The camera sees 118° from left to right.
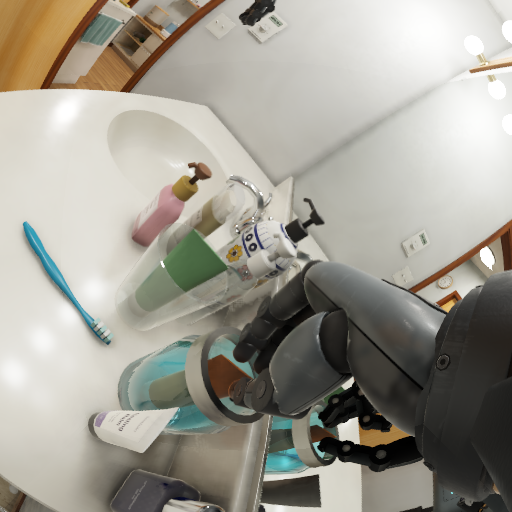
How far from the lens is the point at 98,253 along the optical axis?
0.258 metres

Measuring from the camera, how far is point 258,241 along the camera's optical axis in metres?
0.310

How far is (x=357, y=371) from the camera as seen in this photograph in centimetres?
6.5

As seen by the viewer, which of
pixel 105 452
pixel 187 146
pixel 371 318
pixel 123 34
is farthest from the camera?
pixel 123 34

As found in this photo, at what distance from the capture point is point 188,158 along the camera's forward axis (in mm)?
752

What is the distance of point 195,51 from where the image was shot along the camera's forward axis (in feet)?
2.983

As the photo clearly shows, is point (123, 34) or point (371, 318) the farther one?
point (123, 34)

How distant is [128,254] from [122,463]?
0.817 feet

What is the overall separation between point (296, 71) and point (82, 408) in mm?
1289

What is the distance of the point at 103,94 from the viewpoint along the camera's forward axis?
404 mm

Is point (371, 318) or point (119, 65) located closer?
point (371, 318)

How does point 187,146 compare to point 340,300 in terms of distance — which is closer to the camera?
point 340,300

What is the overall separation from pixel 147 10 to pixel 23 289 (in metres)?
4.501

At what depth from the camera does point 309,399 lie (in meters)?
0.086

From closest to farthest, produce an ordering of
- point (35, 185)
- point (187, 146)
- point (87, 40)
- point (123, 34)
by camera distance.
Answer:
point (35, 185) < point (187, 146) < point (87, 40) < point (123, 34)

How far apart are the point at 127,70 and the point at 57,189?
3.756 m

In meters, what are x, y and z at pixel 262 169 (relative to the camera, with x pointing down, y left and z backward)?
(-0.426, -0.032, -1.170)

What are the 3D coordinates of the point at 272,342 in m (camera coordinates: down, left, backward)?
(0.064, -0.012, -0.177)

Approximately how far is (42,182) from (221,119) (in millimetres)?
1035

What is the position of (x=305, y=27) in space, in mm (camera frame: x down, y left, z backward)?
(-1060, -230, -788)

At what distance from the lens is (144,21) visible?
2135 mm

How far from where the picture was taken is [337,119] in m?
0.993

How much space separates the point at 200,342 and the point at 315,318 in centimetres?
9.9
